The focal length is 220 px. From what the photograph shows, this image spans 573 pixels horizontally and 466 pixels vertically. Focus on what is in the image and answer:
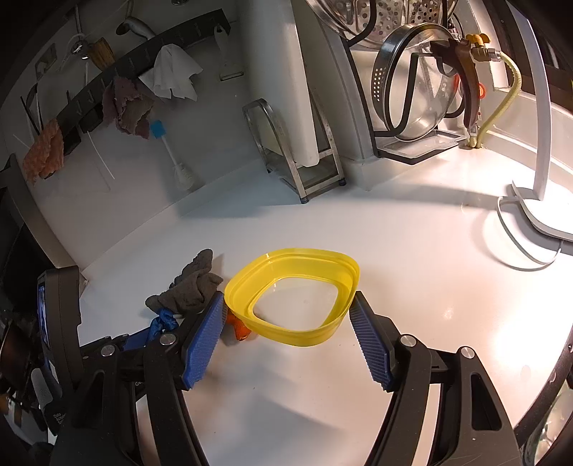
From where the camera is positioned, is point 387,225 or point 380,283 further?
point 387,225

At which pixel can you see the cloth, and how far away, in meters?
(190, 287), 0.215 meters

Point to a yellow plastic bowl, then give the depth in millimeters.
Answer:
(294,290), 212 millimeters

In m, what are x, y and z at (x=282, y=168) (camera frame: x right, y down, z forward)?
(-0.010, -0.147, 0.410)

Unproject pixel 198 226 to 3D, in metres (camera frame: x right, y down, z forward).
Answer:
(-0.178, -0.036, 0.412)

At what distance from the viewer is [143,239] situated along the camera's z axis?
48.5cm

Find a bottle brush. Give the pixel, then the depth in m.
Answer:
(172, 154), 0.417 m

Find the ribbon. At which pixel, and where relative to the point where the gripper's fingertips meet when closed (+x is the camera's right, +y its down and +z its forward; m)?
(163, 321), offset (-0.136, 0.047, 0.072)

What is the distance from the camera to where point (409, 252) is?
7.66 inches

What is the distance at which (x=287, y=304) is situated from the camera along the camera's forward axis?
0.202 metres

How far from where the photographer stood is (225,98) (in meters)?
0.385

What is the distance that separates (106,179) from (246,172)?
14.35 inches

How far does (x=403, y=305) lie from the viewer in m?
0.158

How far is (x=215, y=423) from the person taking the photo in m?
0.126

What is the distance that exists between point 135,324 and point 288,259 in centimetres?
26.5

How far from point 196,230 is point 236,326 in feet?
0.902

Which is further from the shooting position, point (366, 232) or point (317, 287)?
point (366, 232)

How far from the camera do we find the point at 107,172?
1.239 ft

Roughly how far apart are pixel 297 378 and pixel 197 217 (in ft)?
1.327

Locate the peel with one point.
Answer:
(240,328)

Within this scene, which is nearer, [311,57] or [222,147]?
[311,57]

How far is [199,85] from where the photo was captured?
0.341 meters
